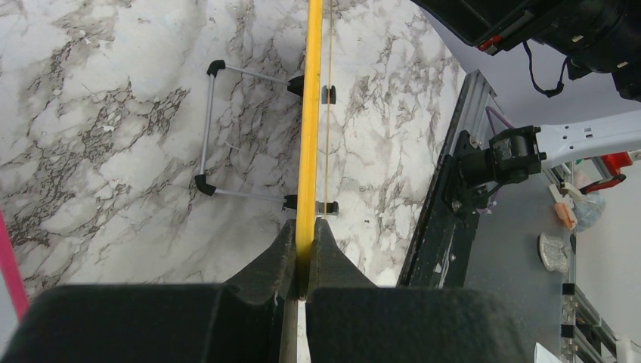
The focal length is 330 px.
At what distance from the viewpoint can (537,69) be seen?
0.744 meters

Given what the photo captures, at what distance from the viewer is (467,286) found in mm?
577

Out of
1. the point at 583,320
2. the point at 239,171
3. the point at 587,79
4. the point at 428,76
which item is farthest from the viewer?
the point at 583,320

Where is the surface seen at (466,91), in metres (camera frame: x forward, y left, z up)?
(0.737, -0.324, 0.213)

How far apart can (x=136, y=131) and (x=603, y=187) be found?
1.267 metres

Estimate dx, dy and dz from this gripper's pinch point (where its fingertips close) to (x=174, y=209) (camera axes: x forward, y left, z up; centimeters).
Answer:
(16.9, 13.8, -0.4)

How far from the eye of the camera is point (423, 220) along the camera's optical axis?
54.9cm

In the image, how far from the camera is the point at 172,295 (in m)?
0.033

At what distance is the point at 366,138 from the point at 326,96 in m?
0.093

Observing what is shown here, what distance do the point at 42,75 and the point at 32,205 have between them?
0.371 feet

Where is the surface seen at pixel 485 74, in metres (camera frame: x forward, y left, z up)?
(0.805, -0.401, 0.274)

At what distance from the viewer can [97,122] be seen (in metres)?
0.295

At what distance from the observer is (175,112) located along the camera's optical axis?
340 mm

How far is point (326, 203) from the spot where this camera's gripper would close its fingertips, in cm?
27.7

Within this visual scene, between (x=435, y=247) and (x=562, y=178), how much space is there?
2.233 feet

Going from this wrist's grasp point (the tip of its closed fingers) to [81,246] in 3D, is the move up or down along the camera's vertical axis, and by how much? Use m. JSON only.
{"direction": "down", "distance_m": 0.032}

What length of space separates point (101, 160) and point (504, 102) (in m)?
0.883

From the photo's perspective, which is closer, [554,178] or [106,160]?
[106,160]

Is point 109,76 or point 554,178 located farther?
point 554,178

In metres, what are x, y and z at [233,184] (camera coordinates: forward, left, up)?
(0.361, 0.099, 0.001)

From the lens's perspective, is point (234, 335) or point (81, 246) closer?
point (234, 335)

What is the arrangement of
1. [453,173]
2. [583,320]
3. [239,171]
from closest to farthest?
[239,171], [453,173], [583,320]

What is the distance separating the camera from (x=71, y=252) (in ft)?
0.863

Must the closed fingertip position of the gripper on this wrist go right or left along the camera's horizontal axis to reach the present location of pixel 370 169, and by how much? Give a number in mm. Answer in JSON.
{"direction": "right", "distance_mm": 79}

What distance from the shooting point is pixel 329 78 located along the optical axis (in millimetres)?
490

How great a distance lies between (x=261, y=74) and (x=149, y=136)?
0.533ft

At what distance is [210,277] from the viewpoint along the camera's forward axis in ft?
1.064
